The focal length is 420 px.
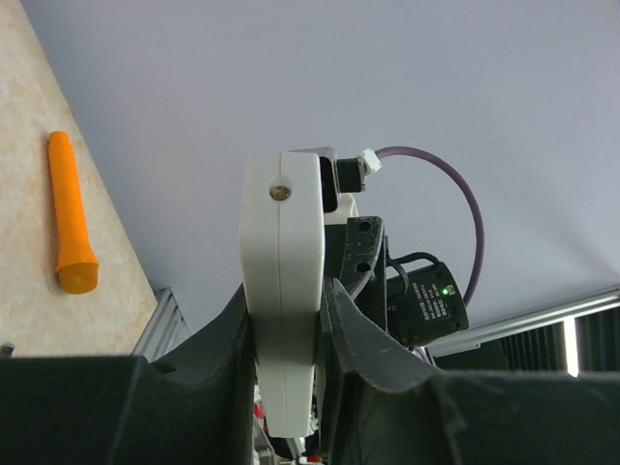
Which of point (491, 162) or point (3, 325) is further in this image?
point (491, 162)

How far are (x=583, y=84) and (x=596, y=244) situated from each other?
330mm

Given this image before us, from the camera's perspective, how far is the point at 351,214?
11.87 inches

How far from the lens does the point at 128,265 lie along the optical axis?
2.326 ft

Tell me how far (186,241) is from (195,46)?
35.5 centimetres

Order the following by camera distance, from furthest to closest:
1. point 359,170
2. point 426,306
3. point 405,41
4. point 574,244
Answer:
1. point 574,244
2. point 405,41
3. point 426,306
4. point 359,170

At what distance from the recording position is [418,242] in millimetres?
847

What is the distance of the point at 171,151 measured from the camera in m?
0.749

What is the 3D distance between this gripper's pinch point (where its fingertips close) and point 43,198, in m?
0.514

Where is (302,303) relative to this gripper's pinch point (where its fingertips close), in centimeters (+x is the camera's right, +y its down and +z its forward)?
(0.4, -0.1, -4.3)

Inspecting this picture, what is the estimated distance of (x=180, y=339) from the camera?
82.8 centimetres

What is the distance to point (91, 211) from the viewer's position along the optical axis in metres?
0.637

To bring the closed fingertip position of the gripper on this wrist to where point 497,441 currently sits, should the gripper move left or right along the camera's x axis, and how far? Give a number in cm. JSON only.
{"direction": "right", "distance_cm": 2.2}

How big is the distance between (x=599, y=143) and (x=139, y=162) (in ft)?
2.822

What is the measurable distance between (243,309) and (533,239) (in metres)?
0.891

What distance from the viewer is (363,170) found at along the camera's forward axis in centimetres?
29.6

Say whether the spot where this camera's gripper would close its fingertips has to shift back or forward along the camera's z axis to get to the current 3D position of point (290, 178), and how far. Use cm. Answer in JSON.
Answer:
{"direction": "back", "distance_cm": 4.6}

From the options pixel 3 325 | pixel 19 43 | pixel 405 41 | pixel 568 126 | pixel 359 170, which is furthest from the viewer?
pixel 568 126

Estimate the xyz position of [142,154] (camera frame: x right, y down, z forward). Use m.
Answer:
(-0.304, -0.142, 0.746)

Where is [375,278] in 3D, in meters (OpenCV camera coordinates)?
(0.039, 0.028, 0.255)

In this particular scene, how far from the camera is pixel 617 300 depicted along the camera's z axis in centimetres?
92.5

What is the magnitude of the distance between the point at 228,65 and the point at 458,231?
537 millimetres

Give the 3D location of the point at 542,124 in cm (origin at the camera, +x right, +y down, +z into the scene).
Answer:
(42.7, -19.9, 78.4)

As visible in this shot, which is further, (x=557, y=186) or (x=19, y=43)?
(x=557, y=186)

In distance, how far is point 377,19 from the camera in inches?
27.64

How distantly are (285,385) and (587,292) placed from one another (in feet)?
3.276
